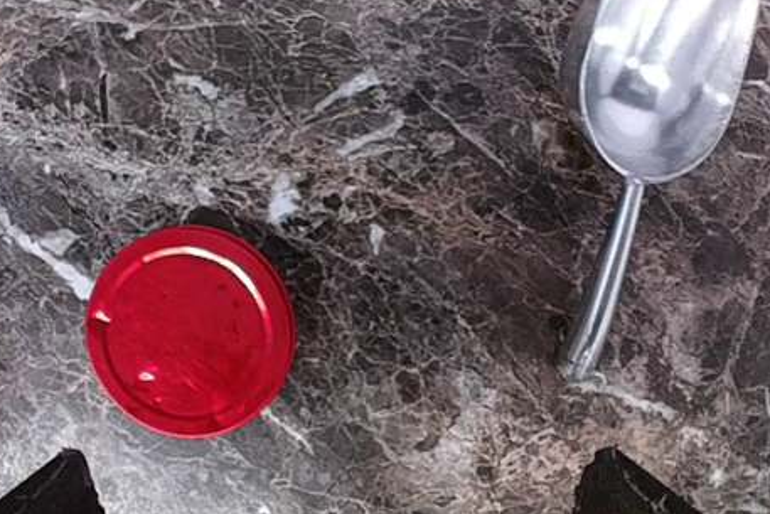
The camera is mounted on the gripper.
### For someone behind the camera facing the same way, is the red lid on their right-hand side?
no

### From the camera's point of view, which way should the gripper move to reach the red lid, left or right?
left

